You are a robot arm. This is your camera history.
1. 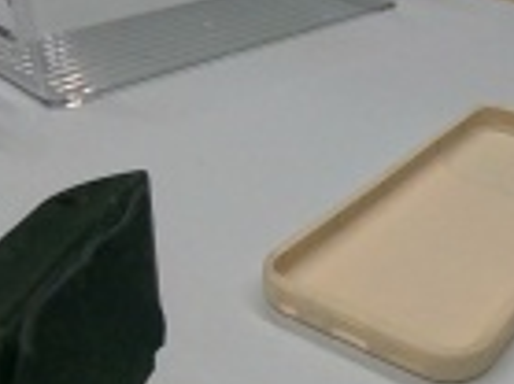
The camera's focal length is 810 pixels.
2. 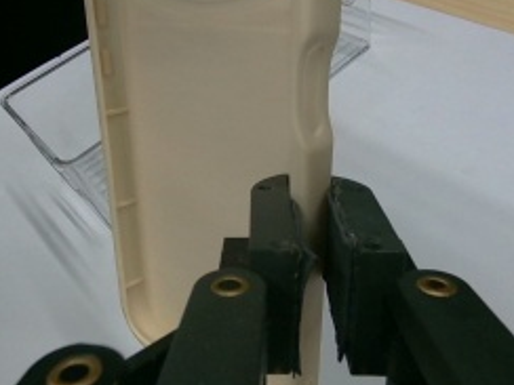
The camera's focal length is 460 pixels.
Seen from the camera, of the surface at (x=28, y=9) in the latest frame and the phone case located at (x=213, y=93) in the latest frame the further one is the surface at (x=28, y=9) in the latest frame.
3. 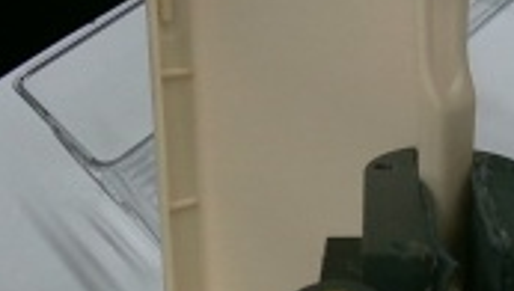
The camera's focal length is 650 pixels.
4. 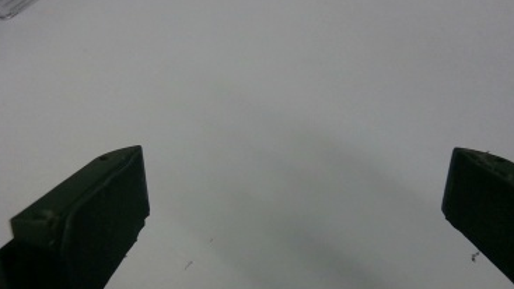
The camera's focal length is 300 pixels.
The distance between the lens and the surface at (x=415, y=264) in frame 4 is 18 cm.
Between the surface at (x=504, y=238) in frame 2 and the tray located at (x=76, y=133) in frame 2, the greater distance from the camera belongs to the tray located at (x=76, y=133) in frame 2.
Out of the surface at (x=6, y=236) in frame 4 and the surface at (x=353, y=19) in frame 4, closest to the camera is the surface at (x=6, y=236) in frame 4.
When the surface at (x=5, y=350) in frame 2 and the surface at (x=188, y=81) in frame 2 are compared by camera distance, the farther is the surface at (x=5, y=350) in frame 2.
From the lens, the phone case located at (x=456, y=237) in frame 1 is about 29 cm away.
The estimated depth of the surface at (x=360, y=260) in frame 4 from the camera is 18 cm.
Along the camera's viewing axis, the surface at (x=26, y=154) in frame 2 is 37 cm out.
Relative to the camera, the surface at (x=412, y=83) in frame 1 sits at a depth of 42 cm.
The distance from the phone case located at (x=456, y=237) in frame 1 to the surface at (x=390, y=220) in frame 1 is 3 cm.
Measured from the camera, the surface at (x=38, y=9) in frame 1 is 39 cm away.
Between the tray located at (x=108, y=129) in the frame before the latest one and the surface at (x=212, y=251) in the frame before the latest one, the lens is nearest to the surface at (x=212, y=251) in the frame before the latest one.
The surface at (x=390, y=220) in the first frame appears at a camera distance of 30 cm.
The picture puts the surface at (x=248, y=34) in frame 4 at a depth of 26 cm.
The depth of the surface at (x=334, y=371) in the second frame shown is 22 cm.
